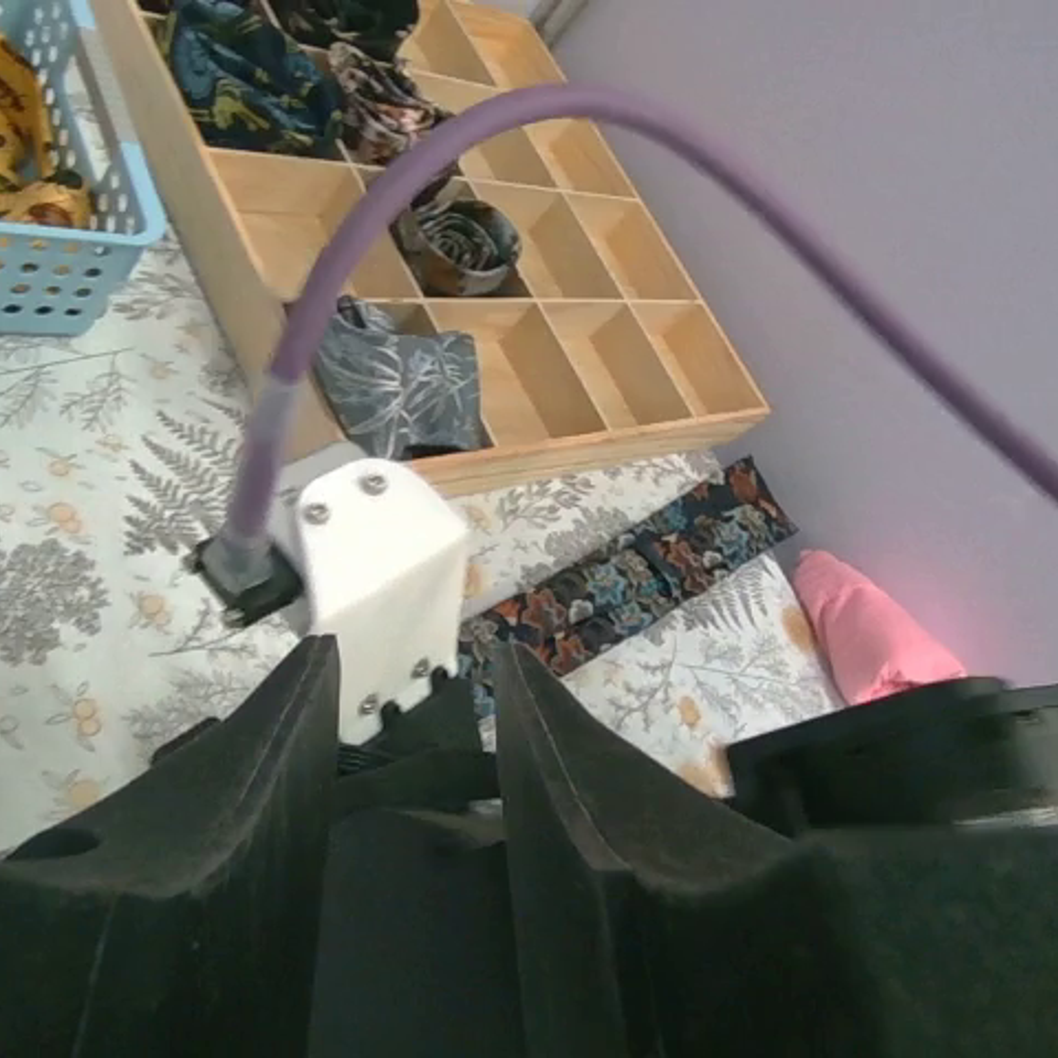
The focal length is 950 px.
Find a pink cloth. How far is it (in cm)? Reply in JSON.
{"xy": [887, 655], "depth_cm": 69.6}
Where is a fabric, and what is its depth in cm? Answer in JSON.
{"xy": [239, 65], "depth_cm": 59.0}
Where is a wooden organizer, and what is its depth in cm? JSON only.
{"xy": [613, 362], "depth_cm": 75.2}
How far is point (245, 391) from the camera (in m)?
0.540
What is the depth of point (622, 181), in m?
0.845
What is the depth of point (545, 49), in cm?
88.0
